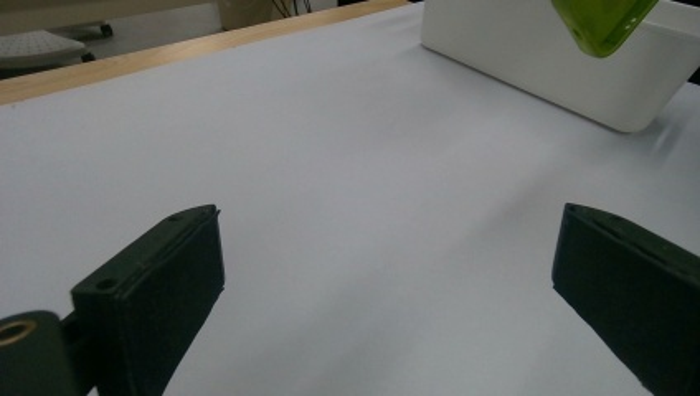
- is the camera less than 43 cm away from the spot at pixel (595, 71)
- yes
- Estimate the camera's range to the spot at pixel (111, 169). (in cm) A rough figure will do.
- ~25 cm
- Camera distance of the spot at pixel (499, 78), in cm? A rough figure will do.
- ~40 cm
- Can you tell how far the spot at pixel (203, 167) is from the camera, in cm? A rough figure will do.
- ~26 cm
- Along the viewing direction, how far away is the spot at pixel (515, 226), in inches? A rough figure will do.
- ~10 in
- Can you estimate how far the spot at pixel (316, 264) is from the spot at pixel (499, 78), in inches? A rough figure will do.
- ~12 in
